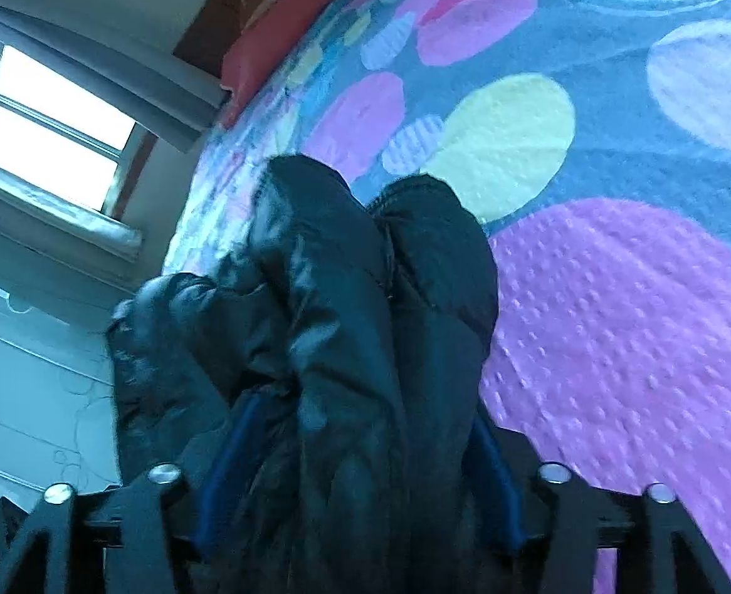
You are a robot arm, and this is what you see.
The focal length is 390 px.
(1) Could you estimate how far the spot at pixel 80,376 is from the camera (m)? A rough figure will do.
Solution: Around 1.67 meters.
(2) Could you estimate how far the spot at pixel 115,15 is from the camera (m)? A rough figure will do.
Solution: Around 1.03 meters.
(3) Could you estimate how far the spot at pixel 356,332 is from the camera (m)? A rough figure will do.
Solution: Around 0.10 meters.
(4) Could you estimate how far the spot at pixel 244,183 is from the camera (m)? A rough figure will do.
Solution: Around 0.54 meters.
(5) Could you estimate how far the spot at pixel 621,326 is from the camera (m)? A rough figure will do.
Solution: Around 0.11 meters.
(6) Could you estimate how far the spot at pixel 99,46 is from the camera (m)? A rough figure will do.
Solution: Around 1.02 meters.
